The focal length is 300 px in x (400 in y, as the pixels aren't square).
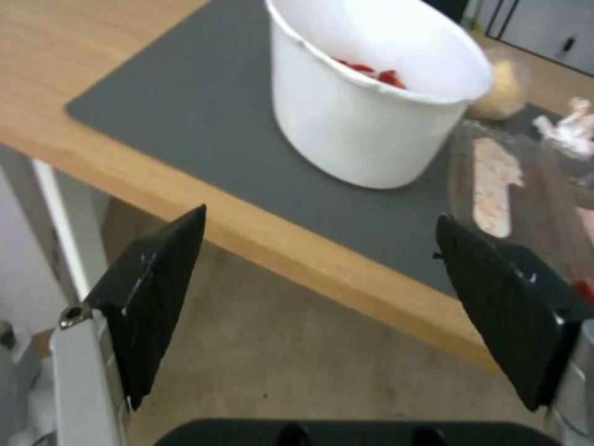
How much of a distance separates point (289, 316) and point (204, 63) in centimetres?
81.2

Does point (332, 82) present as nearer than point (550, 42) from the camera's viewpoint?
Yes

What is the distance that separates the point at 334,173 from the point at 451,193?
0.136m

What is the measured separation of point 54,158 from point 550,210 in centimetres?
51.3

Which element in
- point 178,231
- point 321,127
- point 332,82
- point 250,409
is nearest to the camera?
point 178,231

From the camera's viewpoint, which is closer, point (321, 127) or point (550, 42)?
point (321, 127)

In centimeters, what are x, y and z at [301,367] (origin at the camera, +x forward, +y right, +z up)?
(99.0, 2.1, -34.8)

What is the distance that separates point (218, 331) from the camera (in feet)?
3.297

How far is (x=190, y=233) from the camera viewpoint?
10.9 centimetres

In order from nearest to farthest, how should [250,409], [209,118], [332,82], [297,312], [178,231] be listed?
[178,231], [332,82], [209,118], [250,409], [297,312]

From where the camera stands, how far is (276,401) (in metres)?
0.924

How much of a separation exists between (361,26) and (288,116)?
0.173 metres

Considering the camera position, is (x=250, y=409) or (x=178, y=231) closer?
(x=178, y=231)

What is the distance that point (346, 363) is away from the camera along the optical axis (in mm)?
1023

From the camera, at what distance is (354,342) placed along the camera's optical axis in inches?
42.13

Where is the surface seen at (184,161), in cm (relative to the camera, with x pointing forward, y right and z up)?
(27.6, -10.2, 4.4)

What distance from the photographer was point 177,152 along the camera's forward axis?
11.07 inches

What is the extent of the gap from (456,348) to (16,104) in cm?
41.9

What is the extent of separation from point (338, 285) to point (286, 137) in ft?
0.462

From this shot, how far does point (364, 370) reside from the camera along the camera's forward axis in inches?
40.28

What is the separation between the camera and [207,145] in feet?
0.967

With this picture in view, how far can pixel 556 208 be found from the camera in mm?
344

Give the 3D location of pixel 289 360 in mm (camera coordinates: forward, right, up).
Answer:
(996, -20, -331)
